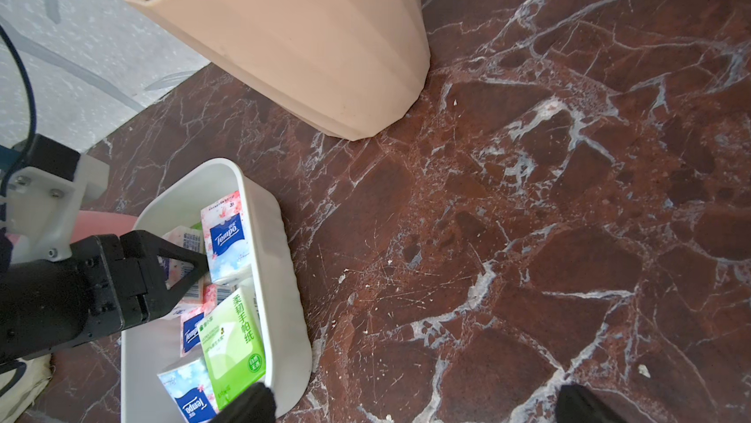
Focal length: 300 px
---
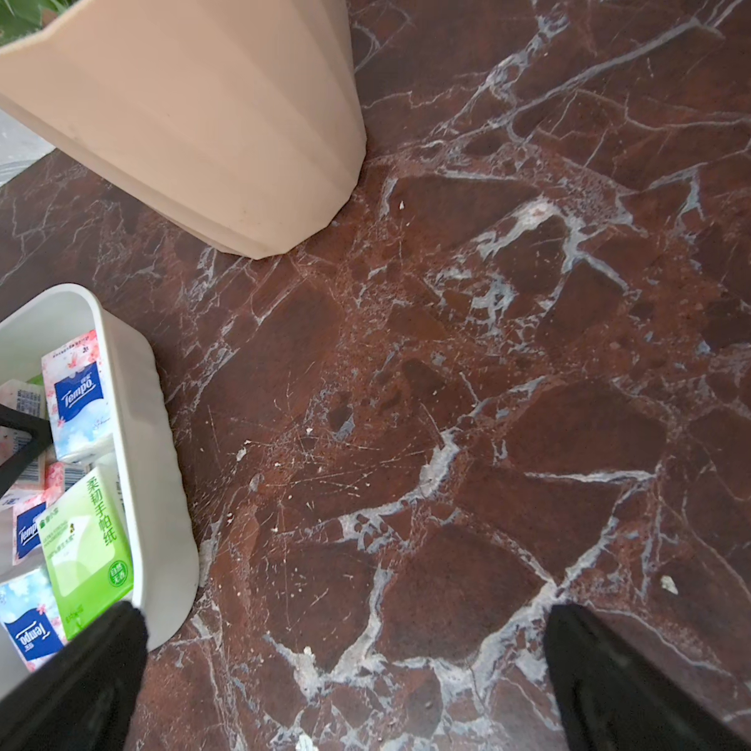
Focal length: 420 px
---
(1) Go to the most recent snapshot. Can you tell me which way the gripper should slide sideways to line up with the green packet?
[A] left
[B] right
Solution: A
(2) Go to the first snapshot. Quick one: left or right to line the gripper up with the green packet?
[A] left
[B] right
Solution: A
